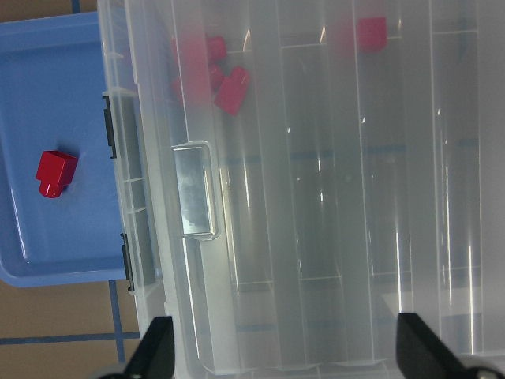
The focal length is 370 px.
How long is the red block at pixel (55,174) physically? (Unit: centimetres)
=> Approximately 6.2 cm.
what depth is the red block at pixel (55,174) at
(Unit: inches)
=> It's roughly 18.2 in from the lens.
